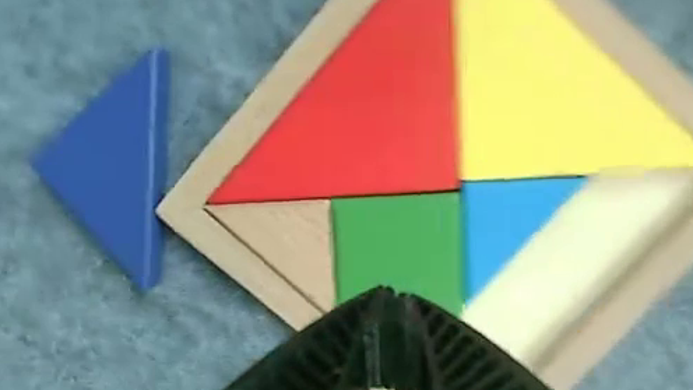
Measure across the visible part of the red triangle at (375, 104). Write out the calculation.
True span ≈ 4.5 cm
Edge pixels: (327, 63), (457, 174)
Span in the image = sqrt((457 - 327)^2 + (174 - 63)^2) = 171 px
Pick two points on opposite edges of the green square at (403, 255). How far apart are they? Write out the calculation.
True span ≈ 3.5 cm
Edge pixels: (334, 258), (461, 253)
Span in the image = sqrt((461 - 334)^2 + (258 - 253)^2) = 127 px
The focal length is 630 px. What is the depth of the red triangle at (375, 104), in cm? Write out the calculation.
Depth = focal length * true span / span in the image = 630 * 4.5 / 171 = 16.6 cm
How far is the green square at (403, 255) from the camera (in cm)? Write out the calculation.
Depth = focal length * true span / span in the image = 630 * 3.5 / 127 = 17.4 cm
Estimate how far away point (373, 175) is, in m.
0.170
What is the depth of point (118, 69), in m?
0.175
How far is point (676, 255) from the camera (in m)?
0.176
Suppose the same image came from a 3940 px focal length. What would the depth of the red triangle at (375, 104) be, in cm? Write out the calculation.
Depth = focal length * true span / span in the image = 3940 * 4.5 / 171 = 103.7 cm
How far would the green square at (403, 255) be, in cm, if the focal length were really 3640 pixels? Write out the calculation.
Depth = focal length * true span / span in the image = 3640 * 3.5 / 127 = 100.3 cm
